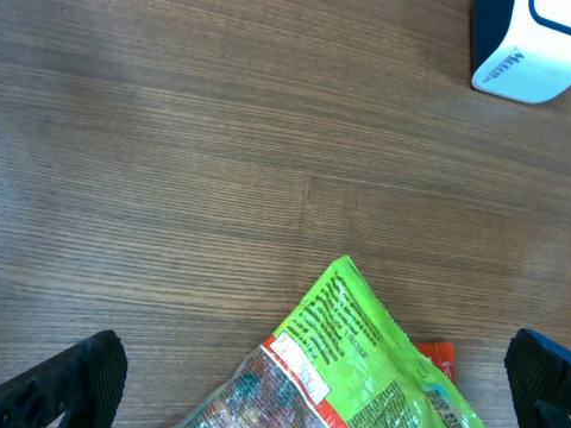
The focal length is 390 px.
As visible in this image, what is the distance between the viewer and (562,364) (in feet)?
0.23

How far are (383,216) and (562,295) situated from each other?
0.17 m

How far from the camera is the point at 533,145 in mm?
327

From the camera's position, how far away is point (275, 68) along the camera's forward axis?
28.3 cm

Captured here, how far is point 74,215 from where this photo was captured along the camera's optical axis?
0.764 ft

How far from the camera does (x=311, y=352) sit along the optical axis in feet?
0.72

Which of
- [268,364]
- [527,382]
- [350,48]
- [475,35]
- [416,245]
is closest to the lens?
[527,382]

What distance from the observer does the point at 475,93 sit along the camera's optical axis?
0.32m

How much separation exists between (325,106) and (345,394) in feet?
0.64

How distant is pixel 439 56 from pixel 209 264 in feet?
0.84

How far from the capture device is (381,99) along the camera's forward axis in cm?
29.9

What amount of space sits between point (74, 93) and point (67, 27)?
1.77 inches

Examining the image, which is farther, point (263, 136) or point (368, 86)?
point (368, 86)

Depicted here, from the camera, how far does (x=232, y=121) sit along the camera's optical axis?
267 millimetres

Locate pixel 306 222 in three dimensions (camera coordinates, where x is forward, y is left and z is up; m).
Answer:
(0.264, -0.015, -0.006)

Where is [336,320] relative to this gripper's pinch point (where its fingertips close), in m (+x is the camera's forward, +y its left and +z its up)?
(0.133, -0.023, -0.029)

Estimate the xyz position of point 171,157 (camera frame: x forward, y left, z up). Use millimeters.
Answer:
(253, 72, 36)

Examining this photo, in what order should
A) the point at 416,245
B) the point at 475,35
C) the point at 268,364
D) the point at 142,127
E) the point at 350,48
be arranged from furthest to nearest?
the point at 475,35
the point at 350,48
the point at 416,245
the point at 142,127
the point at 268,364

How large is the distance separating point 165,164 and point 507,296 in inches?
10.67

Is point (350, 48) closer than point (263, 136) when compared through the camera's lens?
No

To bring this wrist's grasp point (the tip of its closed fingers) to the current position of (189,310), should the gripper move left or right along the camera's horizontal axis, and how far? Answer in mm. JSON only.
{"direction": "left", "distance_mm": 64}

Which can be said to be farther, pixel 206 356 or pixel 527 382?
pixel 206 356

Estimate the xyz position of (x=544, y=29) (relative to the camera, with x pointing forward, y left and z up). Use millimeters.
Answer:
(270, -193, 138)

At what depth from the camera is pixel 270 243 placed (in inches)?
10.06

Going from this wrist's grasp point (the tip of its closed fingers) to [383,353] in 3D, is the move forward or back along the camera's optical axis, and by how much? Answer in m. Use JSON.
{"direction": "forward", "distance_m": 0.132}

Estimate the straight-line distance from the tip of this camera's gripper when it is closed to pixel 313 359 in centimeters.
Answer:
13.5

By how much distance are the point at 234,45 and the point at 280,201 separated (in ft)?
0.39
